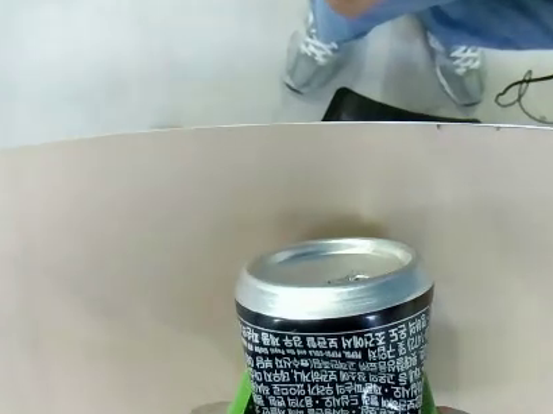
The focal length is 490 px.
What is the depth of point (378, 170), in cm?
14.0
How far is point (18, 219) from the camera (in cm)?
14.0
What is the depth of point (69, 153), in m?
0.137
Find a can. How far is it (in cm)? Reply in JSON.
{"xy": [333, 313], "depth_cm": 10.2}
